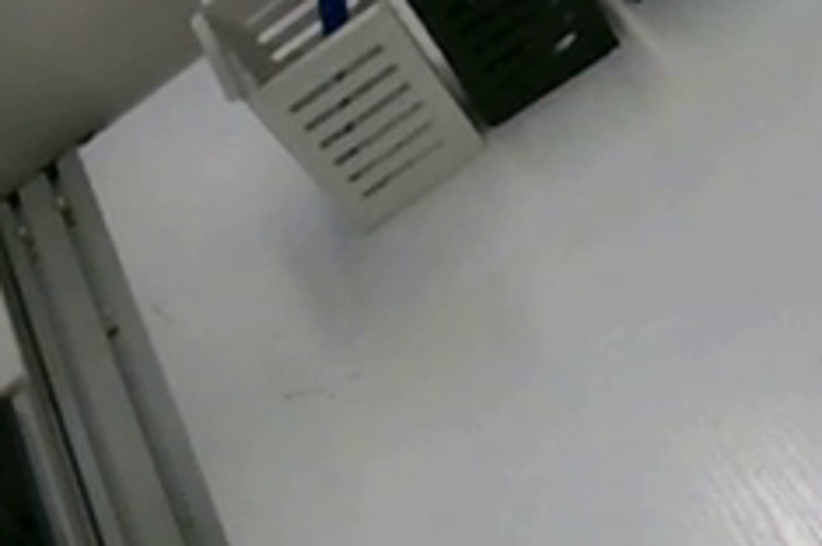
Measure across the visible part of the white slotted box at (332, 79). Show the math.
Physical span: about 7.6 cm
Edges: (266, 124), (408, 29)
Apparent span = sqrt((408 - 266)^2 + (124 - 29)^2) = 171 px
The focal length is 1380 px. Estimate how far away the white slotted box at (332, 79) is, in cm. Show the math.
Depth = focal length * physical span / apparent span = 1380 * 7.6 / 171 = 61.3 cm
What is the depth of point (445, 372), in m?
0.62
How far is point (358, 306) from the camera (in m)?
0.66
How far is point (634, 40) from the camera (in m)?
0.67
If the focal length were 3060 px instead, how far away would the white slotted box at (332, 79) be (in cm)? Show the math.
Depth = focal length * physical span / apparent span = 3060 * 7.6 / 171 = 136.0 cm
